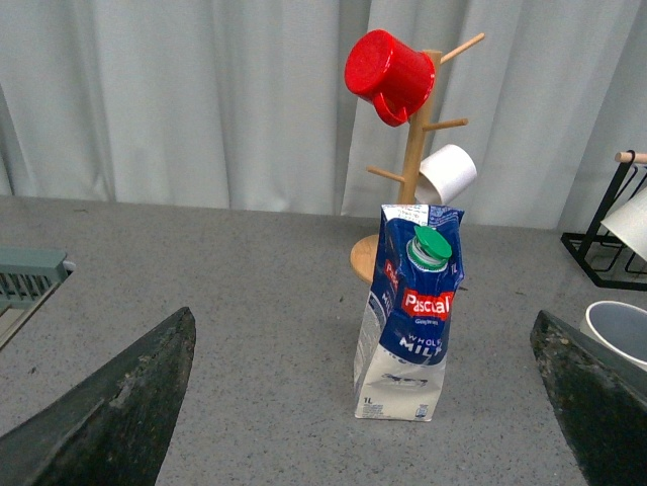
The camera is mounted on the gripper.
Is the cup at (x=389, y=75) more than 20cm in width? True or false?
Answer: false
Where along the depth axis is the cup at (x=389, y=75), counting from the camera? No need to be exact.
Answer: 15in
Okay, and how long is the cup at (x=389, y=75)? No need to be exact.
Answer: 4in
